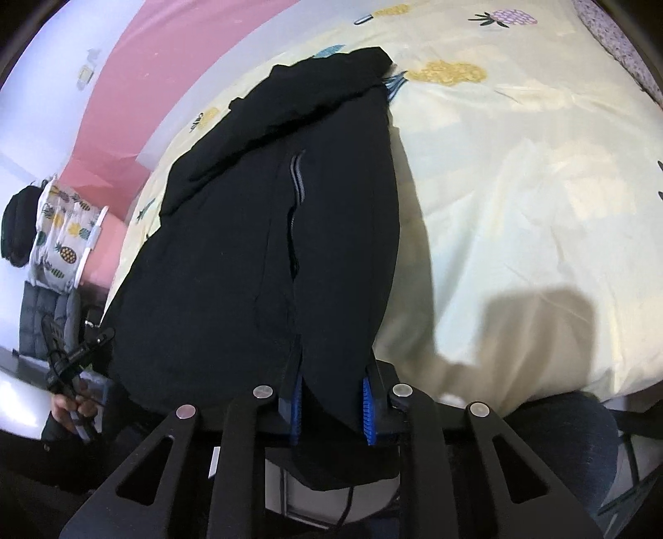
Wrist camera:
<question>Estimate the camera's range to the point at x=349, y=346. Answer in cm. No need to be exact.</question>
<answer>11</answer>
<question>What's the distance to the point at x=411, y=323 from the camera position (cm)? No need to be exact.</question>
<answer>16</answer>
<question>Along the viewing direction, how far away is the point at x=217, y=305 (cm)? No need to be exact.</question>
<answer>22</answer>
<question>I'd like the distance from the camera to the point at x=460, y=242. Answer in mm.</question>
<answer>162</answer>
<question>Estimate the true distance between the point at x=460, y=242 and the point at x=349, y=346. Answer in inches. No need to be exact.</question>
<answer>5</answer>
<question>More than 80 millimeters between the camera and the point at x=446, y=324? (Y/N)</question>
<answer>Y.</answer>
